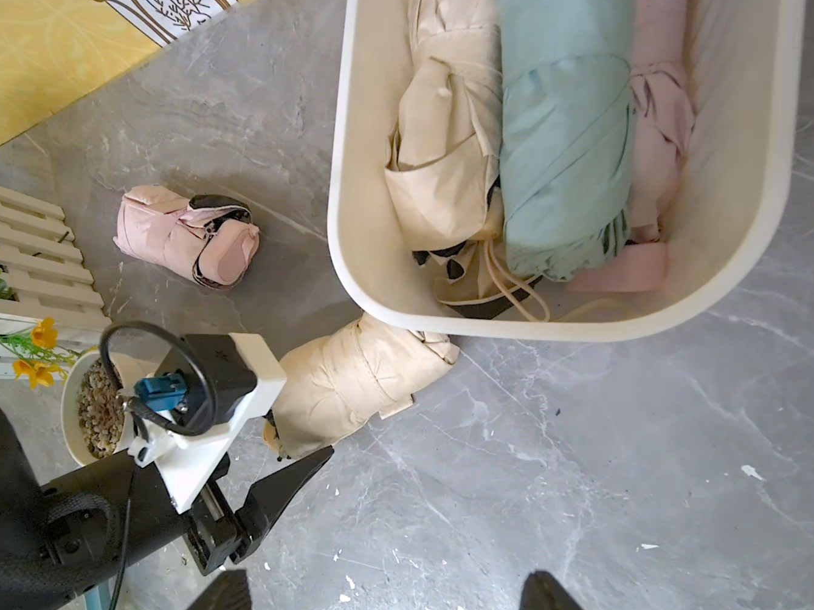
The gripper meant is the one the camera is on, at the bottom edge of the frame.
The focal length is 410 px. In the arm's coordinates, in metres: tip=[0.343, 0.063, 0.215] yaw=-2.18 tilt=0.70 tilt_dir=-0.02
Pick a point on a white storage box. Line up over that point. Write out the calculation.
White storage box: at (743, 47)
Going straight down, the gripper lands at: (509, 470)
Offset right in the image ≈ 0.105 m
Offset up in the image ≈ 0.168 m
Image right, in the arm's axes = (cos(yaw), sin(yaw)) = (cos(-2.18), sin(-2.18)) = (-0.572, -0.820)
Image up, in the arm's axes = (-sin(yaw), cos(yaw)) = (0.820, -0.572)
Move = offset right × image right + offset up × image up = 0.105 × (-0.572, -0.820) + 0.168 × (0.820, -0.572) = (0.078, -0.182) m
New position = tip + move = (0.343, 0.063) + (0.078, -0.182) = (0.421, -0.119) m
Length of the move = √(0.078² + (-0.182)²) = 0.198 m
Already lined up (within 0.02 m)? 0.198 ≥ 0.02, so no
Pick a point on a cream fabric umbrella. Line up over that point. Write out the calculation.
Cream fabric umbrella: at (447, 136)
Going straight down, the gripper lands at: (509, 470)
Offset right in the image ≈ -0.010 m
Offset up in the image ≈ 0.163 m
Image right, in the arm's axes = (cos(yaw), sin(yaw)) = (cos(-2.18), sin(-2.18)) = (-0.572, -0.820)
Image up, in the arm's axes = (-sin(yaw), cos(yaw)) = (0.820, -0.572)
Move = offset right × image right + offset up × image up = -0.010 × (-0.572, -0.820) + 0.163 × (0.820, -0.572) = (0.139, -0.085) m
New position = tip + move = (0.343, 0.063) + (0.139, -0.085) = (0.482, -0.022) m
Length of the move = √(0.139² + (-0.085)²) = 0.163 m
Already lined up (within 0.02 m)? 0.163 ≥ 0.02, so no
